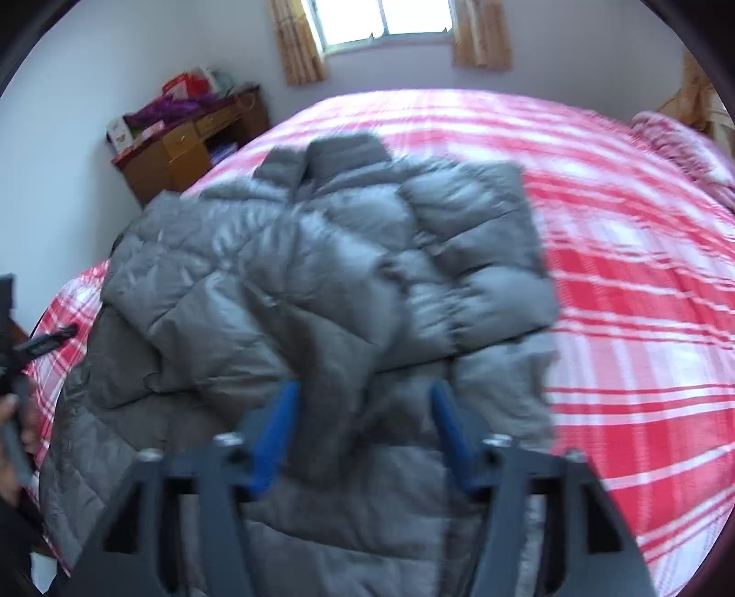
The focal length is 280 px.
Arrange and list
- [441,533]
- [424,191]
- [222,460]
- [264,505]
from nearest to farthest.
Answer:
1. [222,460]
2. [441,533]
3. [264,505]
4. [424,191]

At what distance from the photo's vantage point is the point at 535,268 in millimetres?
153

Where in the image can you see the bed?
(643, 321)

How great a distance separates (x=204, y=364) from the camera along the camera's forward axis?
116 mm

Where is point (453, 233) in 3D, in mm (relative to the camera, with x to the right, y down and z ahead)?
(72, -61, 196)

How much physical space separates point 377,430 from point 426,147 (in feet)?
1.461

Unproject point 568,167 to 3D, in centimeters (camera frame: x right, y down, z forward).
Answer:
(34.7, -24.0, 31.6)

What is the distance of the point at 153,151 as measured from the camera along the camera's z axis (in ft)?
3.790

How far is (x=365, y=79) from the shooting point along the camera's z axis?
5.258ft

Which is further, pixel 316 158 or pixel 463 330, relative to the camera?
pixel 316 158

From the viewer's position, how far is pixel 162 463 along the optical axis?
0.192 feet

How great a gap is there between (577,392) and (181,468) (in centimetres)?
20.0

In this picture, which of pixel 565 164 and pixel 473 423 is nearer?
pixel 473 423

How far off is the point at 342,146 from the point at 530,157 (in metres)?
0.309

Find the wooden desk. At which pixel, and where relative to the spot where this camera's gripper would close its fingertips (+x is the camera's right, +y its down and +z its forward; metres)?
(183, 152), offset (-1.062, -1.021, 1.127)

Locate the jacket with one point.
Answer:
(321, 275)

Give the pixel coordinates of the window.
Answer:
(386, 18)

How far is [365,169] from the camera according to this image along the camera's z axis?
1.034 ft

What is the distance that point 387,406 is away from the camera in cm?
12.7

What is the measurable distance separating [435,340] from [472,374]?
26mm

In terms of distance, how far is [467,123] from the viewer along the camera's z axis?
49.3 centimetres
